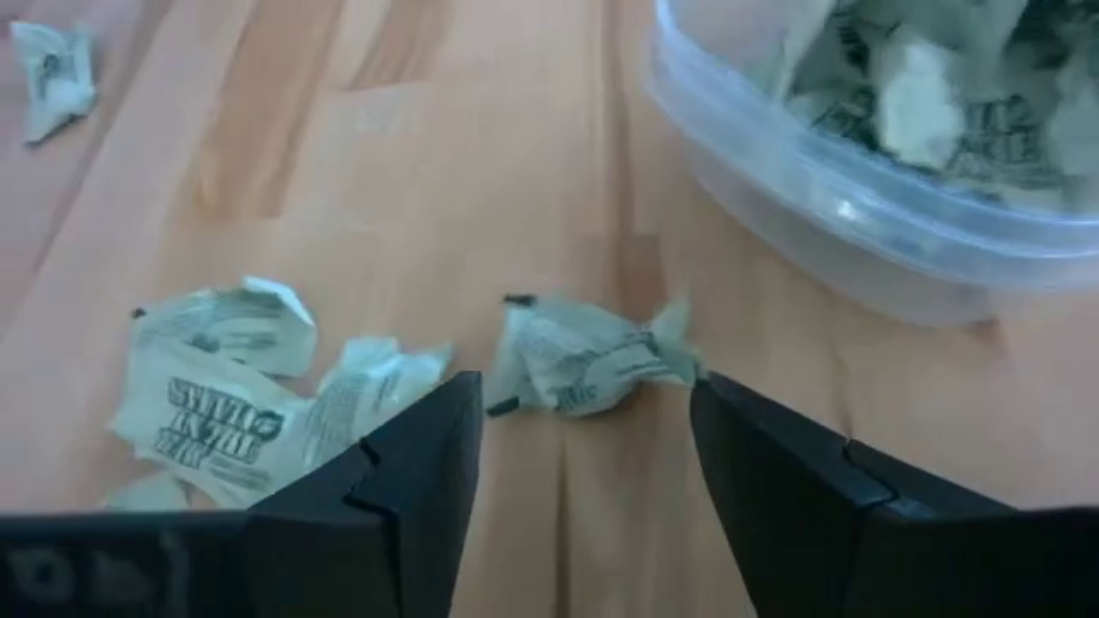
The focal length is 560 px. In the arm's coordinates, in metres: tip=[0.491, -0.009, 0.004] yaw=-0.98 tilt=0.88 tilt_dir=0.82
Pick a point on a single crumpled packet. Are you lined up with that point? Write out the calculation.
Single crumpled packet: at (584, 357)
Where the gripper would land, going straight down: (604, 412)
Offset right in the image ≈ -0.002 m
Offset up in the image ≈ 0.009 m
Image right, in the arm's axes = (cos(yaw), sin(yaw)) = (cos(-0.98), sin(-0.98)) = (0.557, -0.830)
Image up, in the arm's axes = (-sin(yaw), cos(yaw)) = (0.830, 0.557)
Move = offset right * image right + offset up * image up = -0.002 * (0.557, -0.830) + 0.009 * (0.830, 0.557) = (0.006, 0.007) m
Goal = tip + move = (0.491, -0.009) + (0.006, 0.007) = (0.497, -0.002) m
Distance to move = sqrt(0.006^2 + 0.007^2) = 0.009 m
Lined up (within 0.02 m)? 0.009 < 0.02, so yes
